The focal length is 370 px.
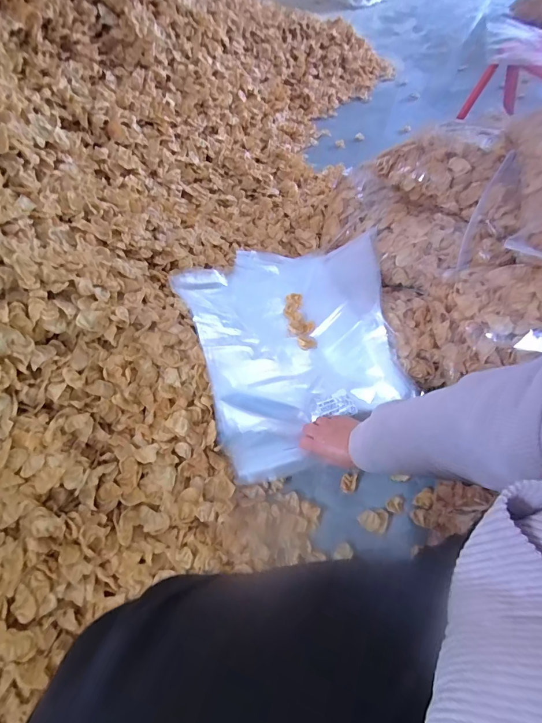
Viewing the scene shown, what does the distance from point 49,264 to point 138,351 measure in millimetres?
185

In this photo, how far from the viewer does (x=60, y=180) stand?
2.206 ft

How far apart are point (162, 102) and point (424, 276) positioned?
82.2cm

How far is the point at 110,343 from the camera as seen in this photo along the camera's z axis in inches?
24.39

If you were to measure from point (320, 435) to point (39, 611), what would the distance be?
458 mm

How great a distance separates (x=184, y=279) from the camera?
73.7 centimetres

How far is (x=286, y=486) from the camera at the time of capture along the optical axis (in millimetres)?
643

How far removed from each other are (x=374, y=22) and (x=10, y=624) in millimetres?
2671

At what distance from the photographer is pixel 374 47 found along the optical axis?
1612 mm

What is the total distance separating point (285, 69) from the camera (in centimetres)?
133.7

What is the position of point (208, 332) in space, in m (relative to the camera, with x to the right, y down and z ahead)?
(-0.113, -0.052, 0.672)

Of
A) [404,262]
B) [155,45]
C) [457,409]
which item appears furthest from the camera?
[155,45]

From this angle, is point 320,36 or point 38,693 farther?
point 320,36

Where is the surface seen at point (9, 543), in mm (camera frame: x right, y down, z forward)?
(-355, 248, 500)

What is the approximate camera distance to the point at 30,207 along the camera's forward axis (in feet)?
2.002

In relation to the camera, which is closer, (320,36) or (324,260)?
(324,260)

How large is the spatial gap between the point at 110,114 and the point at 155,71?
23.6cm

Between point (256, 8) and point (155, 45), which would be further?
point (256, 8)

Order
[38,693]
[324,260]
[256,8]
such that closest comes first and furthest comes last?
[38,693] → [324,260] → [256,8]

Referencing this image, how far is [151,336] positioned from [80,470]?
0.234 m

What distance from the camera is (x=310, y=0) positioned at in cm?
208.9

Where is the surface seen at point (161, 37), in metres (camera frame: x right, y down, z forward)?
(-0.295, -0.872, 0.992)

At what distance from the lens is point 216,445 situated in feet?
2.027
